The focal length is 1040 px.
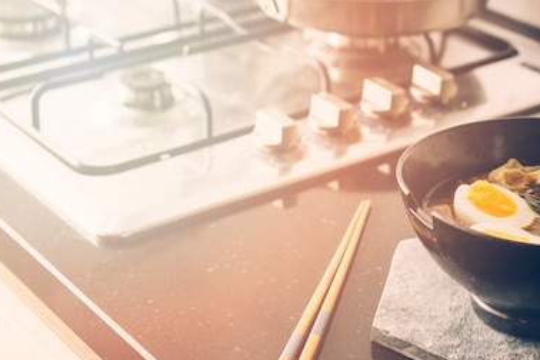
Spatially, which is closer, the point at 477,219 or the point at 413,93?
the point at 477,219

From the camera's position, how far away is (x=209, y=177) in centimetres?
102

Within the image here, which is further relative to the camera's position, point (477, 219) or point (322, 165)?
point (322, 165)

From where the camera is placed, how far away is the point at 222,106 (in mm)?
1196

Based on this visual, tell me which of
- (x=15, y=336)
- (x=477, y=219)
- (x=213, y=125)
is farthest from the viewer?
(x=213, y=125)

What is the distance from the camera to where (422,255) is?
880mm

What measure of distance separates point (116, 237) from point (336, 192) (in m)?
0.22

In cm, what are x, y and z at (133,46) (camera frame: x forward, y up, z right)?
(135, 17, -18)

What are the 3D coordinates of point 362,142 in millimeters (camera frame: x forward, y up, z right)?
(1097, 40, 97)

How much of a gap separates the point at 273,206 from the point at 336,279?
15cm

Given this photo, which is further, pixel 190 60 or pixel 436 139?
pixel 190 60

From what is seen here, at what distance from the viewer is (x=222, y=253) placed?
0.93 metres

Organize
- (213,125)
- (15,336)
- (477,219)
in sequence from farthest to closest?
(213,125) → (15,336) → (477,219)

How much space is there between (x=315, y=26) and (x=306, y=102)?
9 cm

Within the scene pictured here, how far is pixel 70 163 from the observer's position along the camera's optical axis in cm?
104

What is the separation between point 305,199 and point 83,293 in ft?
0.81

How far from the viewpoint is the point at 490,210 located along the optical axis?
81 centimetres

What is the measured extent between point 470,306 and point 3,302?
420 millimetres

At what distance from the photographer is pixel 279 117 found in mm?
1054

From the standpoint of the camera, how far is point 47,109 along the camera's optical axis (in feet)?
3.90

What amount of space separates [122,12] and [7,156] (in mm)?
462

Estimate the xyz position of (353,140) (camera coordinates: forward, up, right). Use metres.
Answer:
(1.10, 0.04, 0.09)

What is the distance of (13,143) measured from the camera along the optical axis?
108 cm
